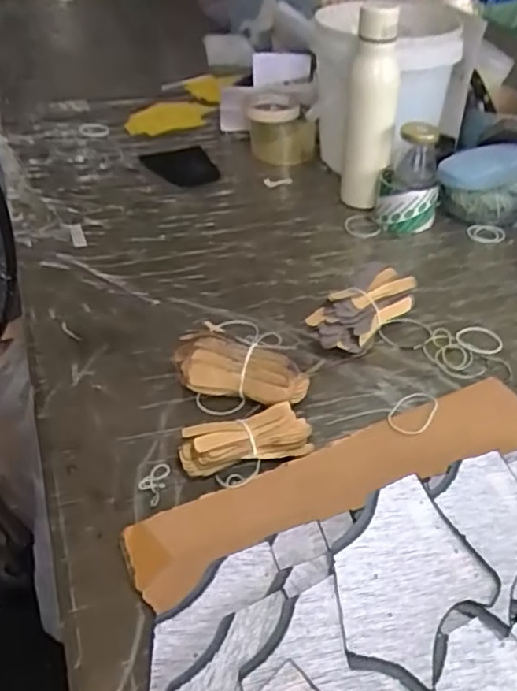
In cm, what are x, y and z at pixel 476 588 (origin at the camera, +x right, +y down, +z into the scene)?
(14.2, 15.7, 36.4)

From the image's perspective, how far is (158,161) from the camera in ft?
3.182

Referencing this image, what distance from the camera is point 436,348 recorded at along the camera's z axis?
60.7 centimetres

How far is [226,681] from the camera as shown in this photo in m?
0.346

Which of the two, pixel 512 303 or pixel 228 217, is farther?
pixel 228 217

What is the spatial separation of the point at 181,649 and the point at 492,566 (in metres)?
0.209

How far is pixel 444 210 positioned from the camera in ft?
2.681

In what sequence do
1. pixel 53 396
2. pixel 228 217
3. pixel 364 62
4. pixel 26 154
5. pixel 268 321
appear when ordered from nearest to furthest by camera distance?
pixel 53 396, pixel 268 321, pixel 364 62, pixel 228 217, pixel 26 154

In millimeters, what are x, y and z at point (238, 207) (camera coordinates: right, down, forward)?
(-23, -190, 857)

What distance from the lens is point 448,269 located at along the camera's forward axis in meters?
0.725

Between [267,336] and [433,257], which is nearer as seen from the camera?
[267,336]

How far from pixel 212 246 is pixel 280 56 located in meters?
0.474

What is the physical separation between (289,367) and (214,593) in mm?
213

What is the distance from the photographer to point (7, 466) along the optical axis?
877mm

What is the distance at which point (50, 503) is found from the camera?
472 millimetres

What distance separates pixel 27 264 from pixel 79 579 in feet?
1.417

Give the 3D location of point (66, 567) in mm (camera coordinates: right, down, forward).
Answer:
(-134, 158, 428)

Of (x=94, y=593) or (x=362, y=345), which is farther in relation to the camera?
(x=362, y=345)

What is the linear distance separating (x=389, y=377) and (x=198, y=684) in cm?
32.8

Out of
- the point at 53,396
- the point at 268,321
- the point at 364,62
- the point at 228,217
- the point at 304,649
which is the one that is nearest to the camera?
the point at 304,649

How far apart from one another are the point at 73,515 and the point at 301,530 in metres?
0.176

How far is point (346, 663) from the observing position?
34.4 centimetres

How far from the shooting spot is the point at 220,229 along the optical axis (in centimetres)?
81.7
